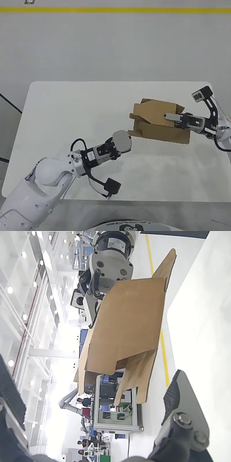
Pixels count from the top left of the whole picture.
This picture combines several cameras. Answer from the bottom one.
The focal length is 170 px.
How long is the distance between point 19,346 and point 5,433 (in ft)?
23.105

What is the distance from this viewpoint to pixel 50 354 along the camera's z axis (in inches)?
264.69

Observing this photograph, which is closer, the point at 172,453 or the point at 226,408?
the point at 172,453

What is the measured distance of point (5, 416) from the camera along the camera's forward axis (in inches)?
2.57

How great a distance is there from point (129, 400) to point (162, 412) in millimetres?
961

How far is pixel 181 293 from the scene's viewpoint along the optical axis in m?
0.625

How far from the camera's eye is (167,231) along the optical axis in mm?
1008

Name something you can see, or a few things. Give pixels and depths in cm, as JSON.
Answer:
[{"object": "carton", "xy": [130, 322], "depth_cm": 20.5}]

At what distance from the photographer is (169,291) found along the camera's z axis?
8.001 ft

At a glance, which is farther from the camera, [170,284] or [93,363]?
[170,284]

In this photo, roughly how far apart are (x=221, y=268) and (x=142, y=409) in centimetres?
293.4

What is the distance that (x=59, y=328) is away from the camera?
24.342 ft

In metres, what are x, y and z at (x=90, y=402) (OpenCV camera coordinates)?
(-0.498, 1.167, 3.349)

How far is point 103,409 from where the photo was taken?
3.394m

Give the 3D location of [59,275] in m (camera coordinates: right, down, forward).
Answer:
(-2.388, -3.059, 7.056)

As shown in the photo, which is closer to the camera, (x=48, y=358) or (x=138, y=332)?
(x=138, y=332)

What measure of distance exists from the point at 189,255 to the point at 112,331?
2.177 m

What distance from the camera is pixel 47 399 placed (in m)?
6.630
